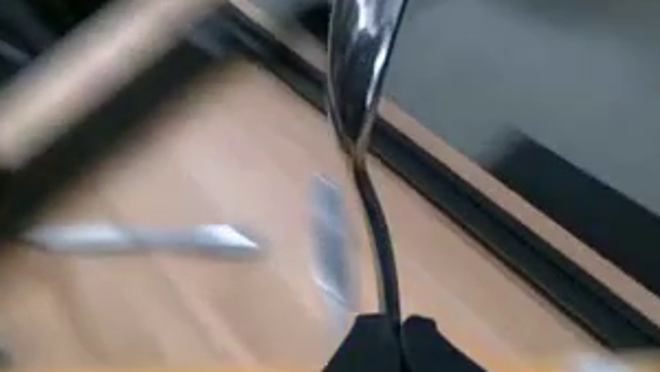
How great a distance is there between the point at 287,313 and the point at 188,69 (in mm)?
287

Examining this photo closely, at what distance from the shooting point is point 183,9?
27.42 inches

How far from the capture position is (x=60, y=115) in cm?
67.0

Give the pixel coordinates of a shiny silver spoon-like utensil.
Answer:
(375,16)

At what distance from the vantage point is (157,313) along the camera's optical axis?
0.484 m

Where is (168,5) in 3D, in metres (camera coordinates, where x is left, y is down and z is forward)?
(0.160, -0.177, 0.716)

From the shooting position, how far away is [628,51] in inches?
62.48

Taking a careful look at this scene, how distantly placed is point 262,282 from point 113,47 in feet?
1.169

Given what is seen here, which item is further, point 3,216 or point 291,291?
point 3,216

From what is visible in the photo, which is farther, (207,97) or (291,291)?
(207,97)

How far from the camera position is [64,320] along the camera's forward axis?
1.694 feet

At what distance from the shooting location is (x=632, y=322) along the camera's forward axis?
33.9 centimetres

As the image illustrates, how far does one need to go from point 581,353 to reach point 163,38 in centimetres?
48.6

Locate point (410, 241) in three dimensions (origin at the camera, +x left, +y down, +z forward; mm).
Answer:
(-49, 34, 440)

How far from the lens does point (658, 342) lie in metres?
0.329

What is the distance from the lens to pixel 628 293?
35.1cm

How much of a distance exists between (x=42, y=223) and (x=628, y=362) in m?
0.474

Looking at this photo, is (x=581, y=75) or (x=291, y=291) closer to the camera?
(x=291, y=291)
